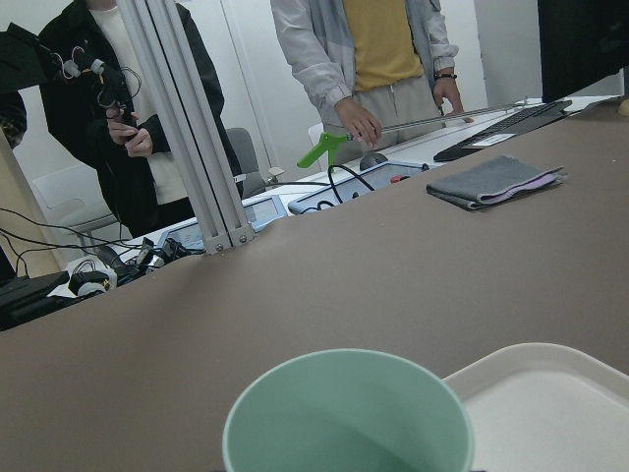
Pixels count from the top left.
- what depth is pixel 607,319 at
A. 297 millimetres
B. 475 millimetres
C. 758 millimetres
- A
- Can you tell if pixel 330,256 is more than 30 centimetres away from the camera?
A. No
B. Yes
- B
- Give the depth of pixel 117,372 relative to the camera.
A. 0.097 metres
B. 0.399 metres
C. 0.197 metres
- B
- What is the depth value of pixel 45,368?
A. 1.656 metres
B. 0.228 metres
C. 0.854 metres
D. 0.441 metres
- D
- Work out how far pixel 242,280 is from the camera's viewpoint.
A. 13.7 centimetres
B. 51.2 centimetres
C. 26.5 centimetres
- B
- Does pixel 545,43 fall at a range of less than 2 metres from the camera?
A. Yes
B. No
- A
